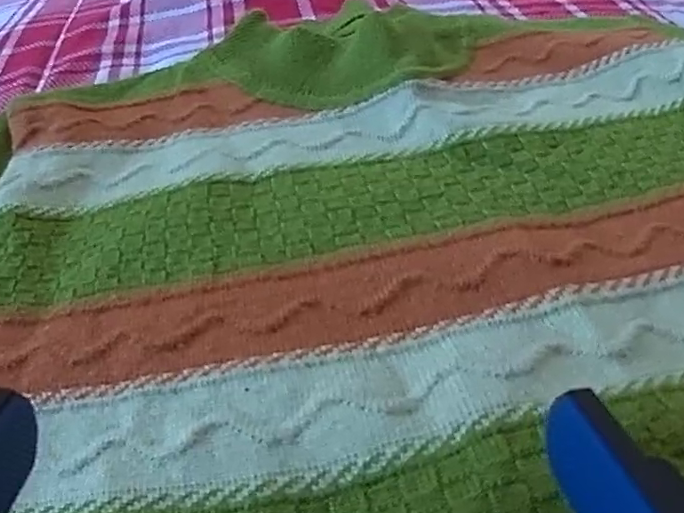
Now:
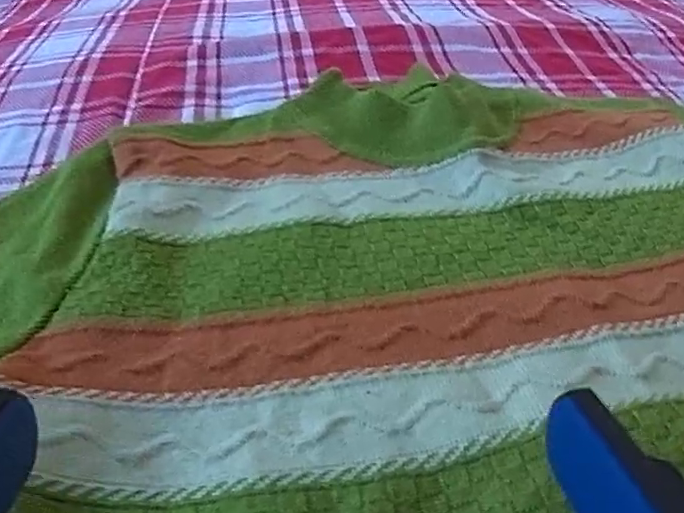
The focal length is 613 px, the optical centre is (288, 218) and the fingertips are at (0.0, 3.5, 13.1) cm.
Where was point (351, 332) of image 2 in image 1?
[238, 312]
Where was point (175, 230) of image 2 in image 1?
[61, 203]
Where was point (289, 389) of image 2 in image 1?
[156, 386]
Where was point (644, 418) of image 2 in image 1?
[622, 416]
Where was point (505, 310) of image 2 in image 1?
[436, 274]
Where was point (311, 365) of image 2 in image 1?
[186, 355]
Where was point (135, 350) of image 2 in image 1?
out of view
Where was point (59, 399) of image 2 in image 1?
out of view
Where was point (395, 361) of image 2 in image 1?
[288, 347]
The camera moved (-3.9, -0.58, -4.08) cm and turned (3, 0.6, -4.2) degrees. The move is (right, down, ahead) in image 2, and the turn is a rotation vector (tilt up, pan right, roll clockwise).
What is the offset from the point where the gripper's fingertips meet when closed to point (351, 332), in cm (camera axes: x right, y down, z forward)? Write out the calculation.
Match in image 1: (238, 312)
Lens distortion: small
Without the rotation = (238, 312) rotated by (-3, -0.6, 4.2) degrees = (223, 341)
Parallax in x = 223 − 351 = -128 px
Pixels from centre = 223 − 288 = -65 px
Depth = (focal length × move right − pixels from centre × move ahead) ÷ parallax = (613 × (-3.9) − (-65) × (-4.08)) ÷ (-128) = (-2390.7 − 265.2) ÷ (-128) = -2655.9 ÷ (-128) = 20.7 cm
Right of the camera = (x − centre x) × depth ÷ focal length = (351 − 288) × 20.7 ÷ 613 = 2.1 cm
Down from the camera = (y − centre y) × depth ÷ focal length = (332 − 218) × 20.7 ÷ 613 = 3.8 cm
Offset = (right, down, depth) − fingertips = (2.1, 3.8, 20.7) − (0.0, 3.5, 13.1) = (2.1, 0.3, 7.6) cm
Would closing now pinch that exact spot? no
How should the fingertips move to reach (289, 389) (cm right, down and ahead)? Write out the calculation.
Match in image 1: (156, 386)
Lens distortion: small
Without the rotation = (156, 386) rotated by (-3, -0.6, 4.2) degrees = (134, 411)
Parallax in x = 134 − 289 = -155 px
Pixels from centre = 134 − 288 = -154 px
Depth = (focal length × move right − pixels from centre × move ahead) ÷ parallax = (613 × (-3.9) − (-154) × (-4.08)) ÷ (-155) = (-2390.7 − 628.32) ÷ (-155) = -3019.02 ÷ (-155) = 19.5 cm
Right of the camera ≈ 0.0 cm
Down from the camera ≈ 5.6 cm
Offset = (right, down, depth) − fingertips = (0.0, 5.6, 19.5) − (0.0, 3.5, 13.1) = (0.0, 2.1, 6.4) cm
Would closing now pinch that exact spot? no
